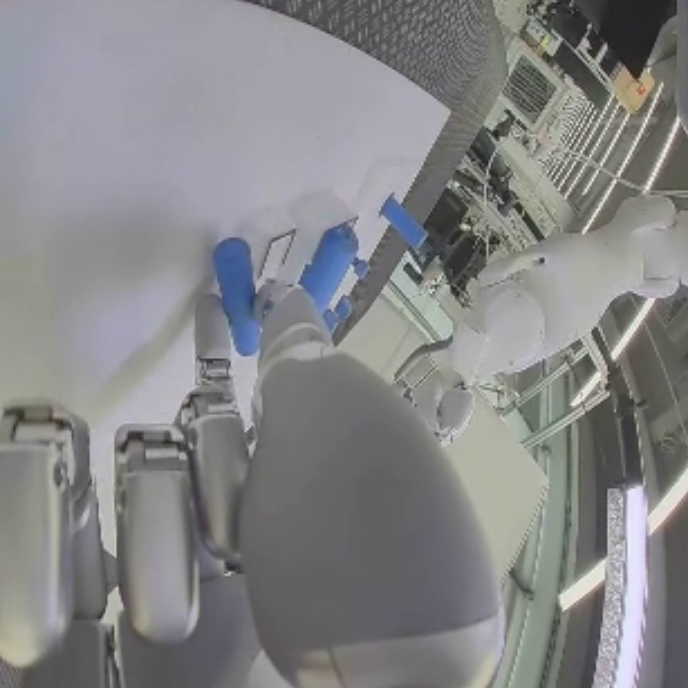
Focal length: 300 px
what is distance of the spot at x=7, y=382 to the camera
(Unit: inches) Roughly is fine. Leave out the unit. 2
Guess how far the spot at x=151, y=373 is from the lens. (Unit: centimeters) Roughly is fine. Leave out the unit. 12
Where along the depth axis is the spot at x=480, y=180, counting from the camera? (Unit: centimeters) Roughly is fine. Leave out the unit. 78
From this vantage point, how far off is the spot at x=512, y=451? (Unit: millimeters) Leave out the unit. 1297
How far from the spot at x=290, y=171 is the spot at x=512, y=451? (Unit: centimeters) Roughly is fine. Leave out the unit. 150
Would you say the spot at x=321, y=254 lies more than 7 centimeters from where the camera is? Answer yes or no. yes
